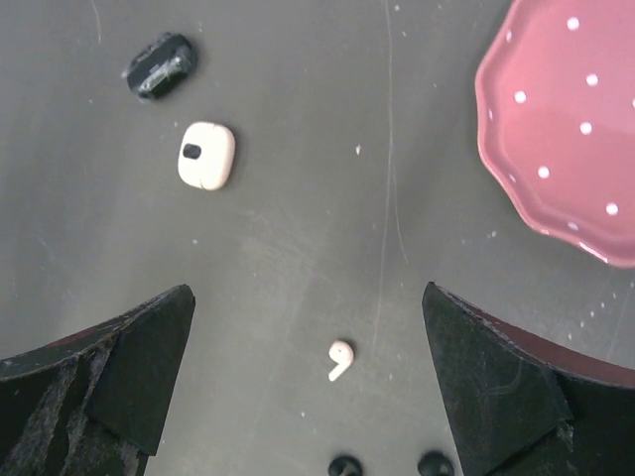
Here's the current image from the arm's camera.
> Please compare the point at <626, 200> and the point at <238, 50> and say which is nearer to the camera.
the point at <626, 200>
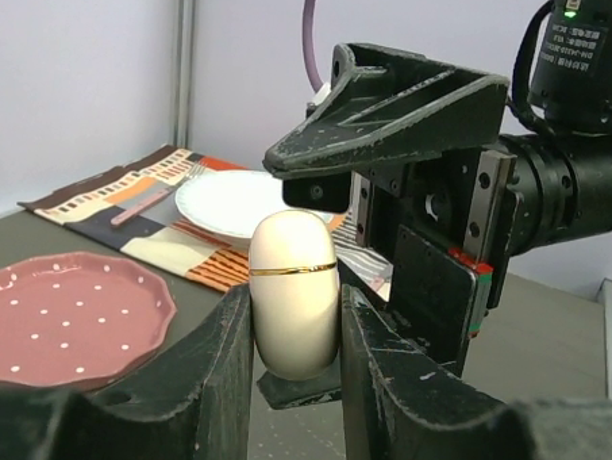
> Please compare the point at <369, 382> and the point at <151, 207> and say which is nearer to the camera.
the point at <369, 382>
